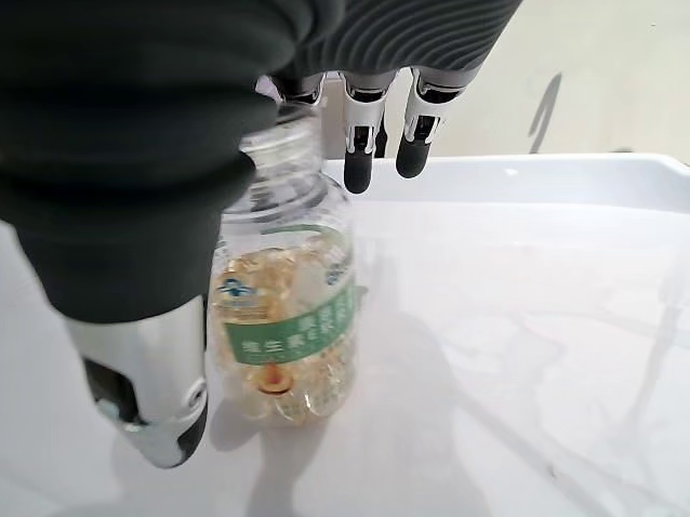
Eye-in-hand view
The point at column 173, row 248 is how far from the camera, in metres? Roughly 0.054 metres.
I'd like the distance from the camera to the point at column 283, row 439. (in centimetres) The depth is 12.2 centimetres.
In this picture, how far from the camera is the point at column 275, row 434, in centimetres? That's 12.4 centimetres.
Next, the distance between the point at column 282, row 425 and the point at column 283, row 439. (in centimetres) approx 0.5 centimetres
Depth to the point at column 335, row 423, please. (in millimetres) I'd say 128 millimetres.
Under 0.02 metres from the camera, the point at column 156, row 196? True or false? false
